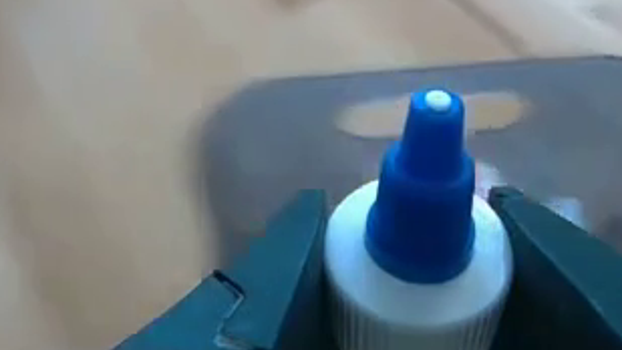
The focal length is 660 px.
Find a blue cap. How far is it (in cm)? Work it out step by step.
Location: (417, 218)
Opposite edges: (418, 282), (424, 93)
Size in the image = sqrt((424 - 418)**2 + (282 - 93)**2) = 189 px
True size ~ 2.5 cm
Distance from the camera = focal length * true size / size in the image = 660 * 2.5 / 189 = 8.7 cm
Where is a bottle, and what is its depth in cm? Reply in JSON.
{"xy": [417, 260], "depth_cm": 8.3}
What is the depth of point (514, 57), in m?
0.29
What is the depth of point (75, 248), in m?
0.25
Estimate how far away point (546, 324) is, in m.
0.09
